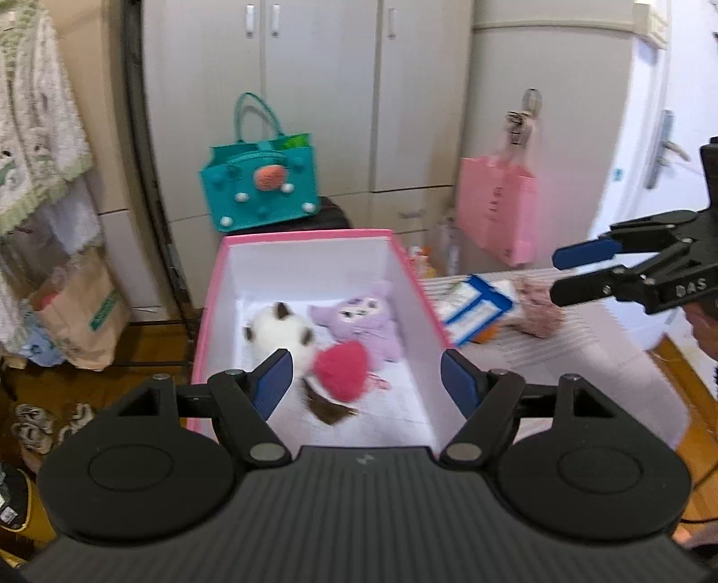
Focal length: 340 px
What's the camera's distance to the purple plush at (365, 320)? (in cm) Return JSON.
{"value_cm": 38.9}
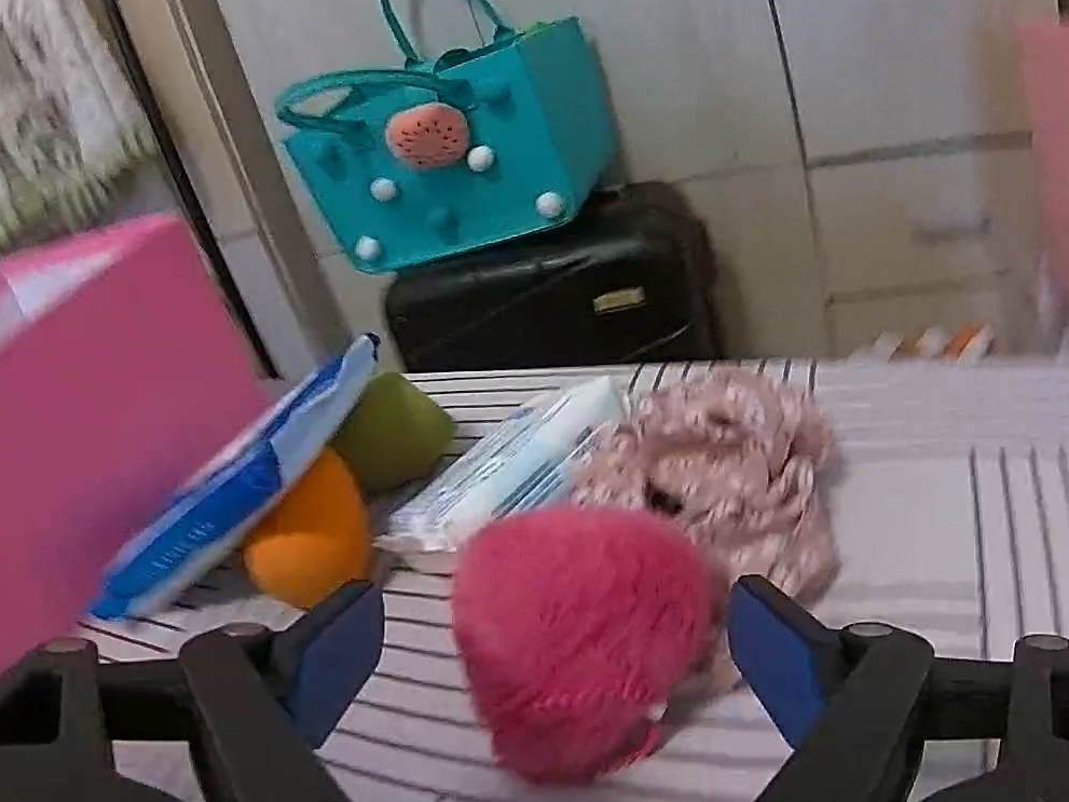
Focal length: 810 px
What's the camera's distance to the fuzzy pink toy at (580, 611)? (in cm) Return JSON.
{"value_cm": 16.4}
